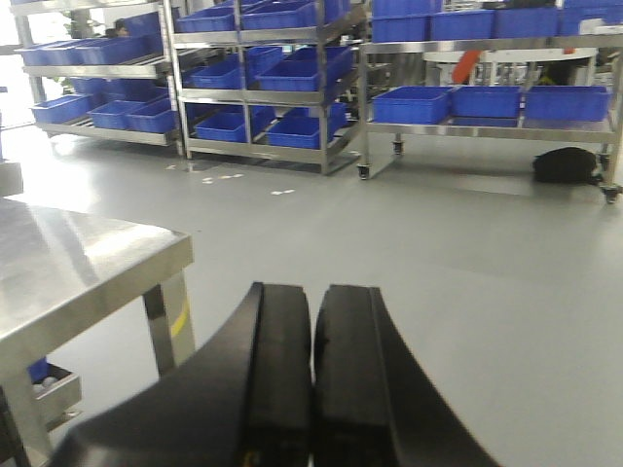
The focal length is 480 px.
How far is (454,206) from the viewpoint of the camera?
2.66m

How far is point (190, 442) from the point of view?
0.06 metres

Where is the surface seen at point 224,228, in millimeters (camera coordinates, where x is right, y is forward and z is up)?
(-394, 2578, -89)

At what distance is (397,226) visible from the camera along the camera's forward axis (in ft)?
8.08

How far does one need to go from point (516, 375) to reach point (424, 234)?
39.36 inches

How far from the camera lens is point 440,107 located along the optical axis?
3106mm

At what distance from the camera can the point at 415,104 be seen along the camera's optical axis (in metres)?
3.01

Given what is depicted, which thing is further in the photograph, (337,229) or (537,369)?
(337,229)

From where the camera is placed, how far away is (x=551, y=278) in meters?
1.89

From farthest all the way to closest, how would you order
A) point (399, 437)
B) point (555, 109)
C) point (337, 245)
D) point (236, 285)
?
point (555, 109) > point (337, 245) > point (236, 285) > point (399, 437)

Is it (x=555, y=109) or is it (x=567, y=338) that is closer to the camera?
(x=567, y=338)

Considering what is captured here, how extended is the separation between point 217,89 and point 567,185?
245.8cm

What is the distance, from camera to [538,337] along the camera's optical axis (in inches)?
61.47

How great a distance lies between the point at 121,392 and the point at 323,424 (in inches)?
63.12

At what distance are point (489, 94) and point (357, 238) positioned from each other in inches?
56.95

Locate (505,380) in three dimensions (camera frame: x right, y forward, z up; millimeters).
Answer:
(596, 1388, -486)

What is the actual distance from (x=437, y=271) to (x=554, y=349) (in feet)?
1.87

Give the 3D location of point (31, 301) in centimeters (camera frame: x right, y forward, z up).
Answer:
(-28.3, 51.7, -9.5)

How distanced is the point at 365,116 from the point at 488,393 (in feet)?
7.05

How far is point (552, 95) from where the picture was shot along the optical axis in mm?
2891

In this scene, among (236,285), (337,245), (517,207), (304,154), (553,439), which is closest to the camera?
(553,439)

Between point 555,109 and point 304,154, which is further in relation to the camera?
point 304,154

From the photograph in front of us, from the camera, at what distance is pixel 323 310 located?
0.11m
